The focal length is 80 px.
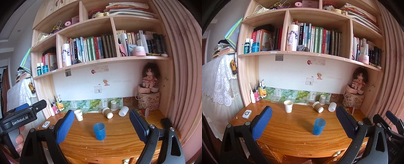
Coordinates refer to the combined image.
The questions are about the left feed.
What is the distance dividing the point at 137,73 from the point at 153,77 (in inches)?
6.38

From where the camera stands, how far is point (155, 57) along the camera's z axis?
0.346 meters

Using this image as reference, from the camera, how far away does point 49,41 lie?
44.7 centimetres

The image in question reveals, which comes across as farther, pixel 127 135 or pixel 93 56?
pixel 93 56

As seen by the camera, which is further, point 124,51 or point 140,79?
point 140,79

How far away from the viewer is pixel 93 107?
2.729 ft

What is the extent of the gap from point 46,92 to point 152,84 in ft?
3.459

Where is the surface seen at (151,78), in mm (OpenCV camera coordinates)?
(414, -92, 559)

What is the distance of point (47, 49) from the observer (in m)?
0.590

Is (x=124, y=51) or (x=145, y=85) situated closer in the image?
(x=124, y=51)

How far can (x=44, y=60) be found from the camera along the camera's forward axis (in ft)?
1.995

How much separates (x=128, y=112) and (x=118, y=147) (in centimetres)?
37.4

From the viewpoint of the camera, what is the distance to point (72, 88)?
811mm

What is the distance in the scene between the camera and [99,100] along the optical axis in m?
0.800

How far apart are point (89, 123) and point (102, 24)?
75.2 cm

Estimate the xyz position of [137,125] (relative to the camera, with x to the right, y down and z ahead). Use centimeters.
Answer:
(4.4, 4.5, 8.3)

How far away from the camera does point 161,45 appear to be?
352 millimetres
